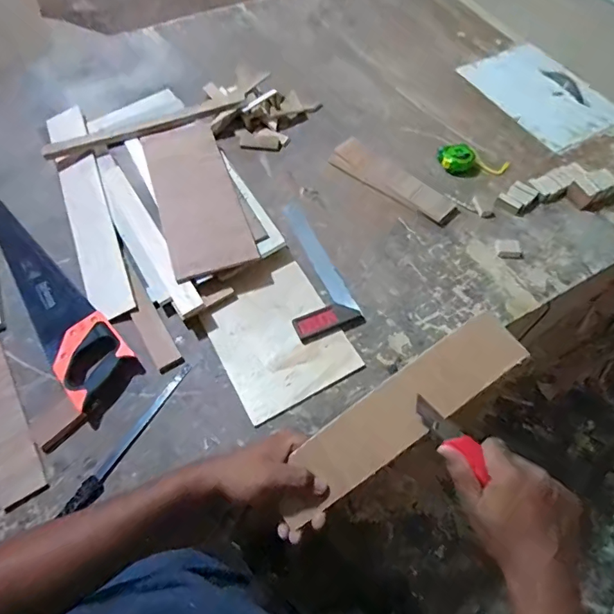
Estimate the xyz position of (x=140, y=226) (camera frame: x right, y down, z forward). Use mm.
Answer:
(-332, -160, 835)

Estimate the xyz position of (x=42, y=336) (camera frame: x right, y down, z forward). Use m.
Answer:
(-0.490, 0.055, 0.777)

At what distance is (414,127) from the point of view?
40.28 inches

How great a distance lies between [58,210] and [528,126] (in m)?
1.141

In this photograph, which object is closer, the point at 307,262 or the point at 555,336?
the point at 307,262

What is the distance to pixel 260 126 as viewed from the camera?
101.0 cm

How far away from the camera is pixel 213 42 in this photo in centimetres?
128.8

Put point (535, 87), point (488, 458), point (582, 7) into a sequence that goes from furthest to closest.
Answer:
point (582, 7), point (535, 87), point (488, 458)

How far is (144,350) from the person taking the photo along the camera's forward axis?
75.8cm

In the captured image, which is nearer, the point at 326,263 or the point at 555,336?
the point at 326,263

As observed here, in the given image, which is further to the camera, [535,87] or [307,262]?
[535,87]

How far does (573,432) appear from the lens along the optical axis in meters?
1.491

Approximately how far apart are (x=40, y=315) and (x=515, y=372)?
1685 mm

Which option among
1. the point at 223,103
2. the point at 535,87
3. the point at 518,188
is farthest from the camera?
the point at 535,87

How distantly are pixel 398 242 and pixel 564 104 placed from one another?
67.6 centimetres

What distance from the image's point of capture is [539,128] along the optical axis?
106.5 cm

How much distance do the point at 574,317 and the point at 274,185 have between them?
5.153 feet

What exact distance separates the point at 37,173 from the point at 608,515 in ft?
6.491

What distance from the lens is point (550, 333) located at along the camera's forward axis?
6.037 ft

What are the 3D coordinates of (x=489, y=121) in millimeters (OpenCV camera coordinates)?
(466, -473, 1070)

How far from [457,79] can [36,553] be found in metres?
1.347

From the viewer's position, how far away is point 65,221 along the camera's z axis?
2.836 feet

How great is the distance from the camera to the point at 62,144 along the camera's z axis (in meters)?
0.934
